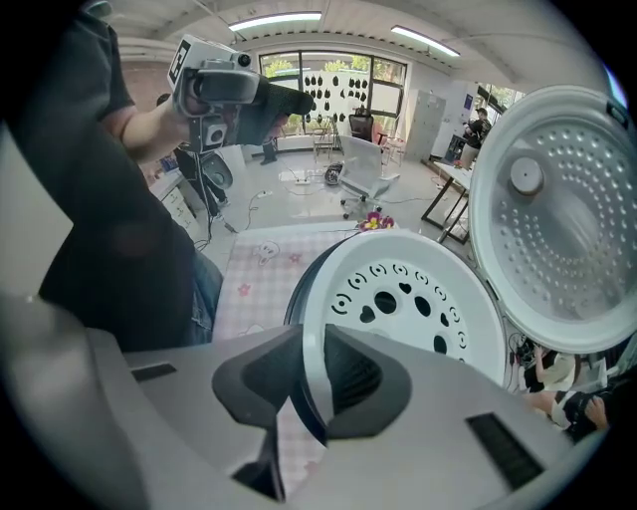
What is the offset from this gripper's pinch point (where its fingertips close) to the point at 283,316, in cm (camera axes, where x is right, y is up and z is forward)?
(-7.5, -10.1, 23.8)

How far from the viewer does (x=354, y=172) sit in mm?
1446

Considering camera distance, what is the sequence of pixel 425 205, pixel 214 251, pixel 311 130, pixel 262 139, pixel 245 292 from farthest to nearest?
1. pixel 311 130
2. pixel 425 205
3. pixel 214 251
4. pixel 245 292
5. pixel 262 139

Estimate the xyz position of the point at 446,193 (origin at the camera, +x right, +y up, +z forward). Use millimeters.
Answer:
(2414, 1103, 2193)

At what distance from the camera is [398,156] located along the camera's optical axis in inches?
122.52

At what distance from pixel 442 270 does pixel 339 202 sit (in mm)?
2051

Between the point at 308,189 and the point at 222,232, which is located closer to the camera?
the point at 222,232

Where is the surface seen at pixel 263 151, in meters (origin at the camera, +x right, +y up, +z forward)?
(-1.372, 2.577, 3.308)

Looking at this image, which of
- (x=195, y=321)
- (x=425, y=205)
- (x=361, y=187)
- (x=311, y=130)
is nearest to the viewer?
(x=195, y=321)

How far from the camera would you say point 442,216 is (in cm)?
177.0

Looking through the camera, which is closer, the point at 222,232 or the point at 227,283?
the point at 227,283

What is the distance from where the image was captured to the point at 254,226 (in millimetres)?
1848

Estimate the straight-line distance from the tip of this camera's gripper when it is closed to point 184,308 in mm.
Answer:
276

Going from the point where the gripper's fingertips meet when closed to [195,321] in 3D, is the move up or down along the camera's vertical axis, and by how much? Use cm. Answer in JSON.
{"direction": "down", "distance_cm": 9.4}

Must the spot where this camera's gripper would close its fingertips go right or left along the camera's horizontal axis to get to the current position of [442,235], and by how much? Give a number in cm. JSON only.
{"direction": "right", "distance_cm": 152.3}

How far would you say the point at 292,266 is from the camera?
43.4 cm

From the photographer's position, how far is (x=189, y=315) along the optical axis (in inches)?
9.26

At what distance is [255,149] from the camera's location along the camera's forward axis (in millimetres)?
3273

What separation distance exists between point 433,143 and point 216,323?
17.033 ft

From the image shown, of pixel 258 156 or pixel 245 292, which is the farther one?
pixel 258 156

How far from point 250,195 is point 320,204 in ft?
4.058

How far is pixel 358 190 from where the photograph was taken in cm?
147.3

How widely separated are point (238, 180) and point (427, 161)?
4654 millimetres

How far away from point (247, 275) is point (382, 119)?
4.759 m

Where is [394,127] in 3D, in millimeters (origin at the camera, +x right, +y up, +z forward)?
(2063, 3347, 3046)

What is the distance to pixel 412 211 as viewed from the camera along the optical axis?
187.6cm

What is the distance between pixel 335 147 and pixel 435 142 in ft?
8.910
